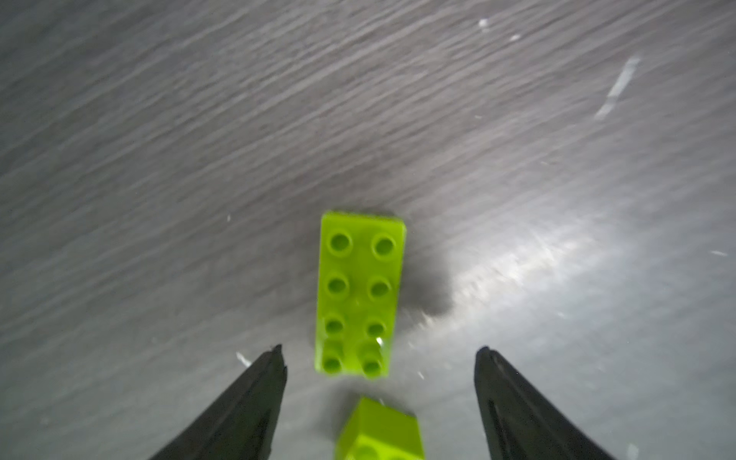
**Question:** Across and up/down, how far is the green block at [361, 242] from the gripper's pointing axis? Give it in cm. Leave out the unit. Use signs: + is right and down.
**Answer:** (-0.5, -4.0)

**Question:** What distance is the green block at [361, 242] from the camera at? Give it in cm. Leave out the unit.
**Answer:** 9.3

